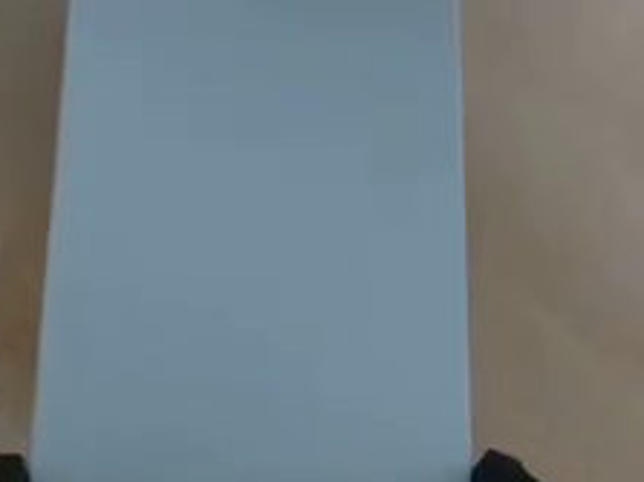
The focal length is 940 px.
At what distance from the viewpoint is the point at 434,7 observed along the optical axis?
12.4cm

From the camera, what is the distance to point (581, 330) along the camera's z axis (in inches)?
8.11

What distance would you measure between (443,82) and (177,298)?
0.042 metres

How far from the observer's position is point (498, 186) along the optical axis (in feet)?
0.719

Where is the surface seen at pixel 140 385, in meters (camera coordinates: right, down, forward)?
(-0.020, 0.016, 0.100)

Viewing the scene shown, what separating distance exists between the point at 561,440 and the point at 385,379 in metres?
0.098

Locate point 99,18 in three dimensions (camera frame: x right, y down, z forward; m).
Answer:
(-0.027, -0.027, 0.114)

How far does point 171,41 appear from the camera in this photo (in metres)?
0.115

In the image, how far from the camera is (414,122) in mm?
117

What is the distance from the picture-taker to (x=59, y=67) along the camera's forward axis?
0.198 m

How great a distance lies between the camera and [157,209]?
10.8 centimetres

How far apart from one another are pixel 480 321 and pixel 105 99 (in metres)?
0.112

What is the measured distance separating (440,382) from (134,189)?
4.1 centimetres

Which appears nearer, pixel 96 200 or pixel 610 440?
pixel 96 200

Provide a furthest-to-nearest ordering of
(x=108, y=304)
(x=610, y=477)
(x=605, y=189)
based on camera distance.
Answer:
(x=605, y=189)
(x=610, y=477)
(x=108, y=304)

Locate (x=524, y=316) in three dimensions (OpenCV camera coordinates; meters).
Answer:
(0.040, 0.016, 0.204)

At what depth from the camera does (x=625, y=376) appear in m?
0.203

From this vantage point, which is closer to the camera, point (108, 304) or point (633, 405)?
point (108, 304)

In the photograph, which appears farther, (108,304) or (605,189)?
(605,189)

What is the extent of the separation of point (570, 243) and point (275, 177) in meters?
0.120

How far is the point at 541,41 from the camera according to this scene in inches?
9.57

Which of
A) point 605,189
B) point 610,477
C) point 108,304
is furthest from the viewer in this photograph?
point 605,189
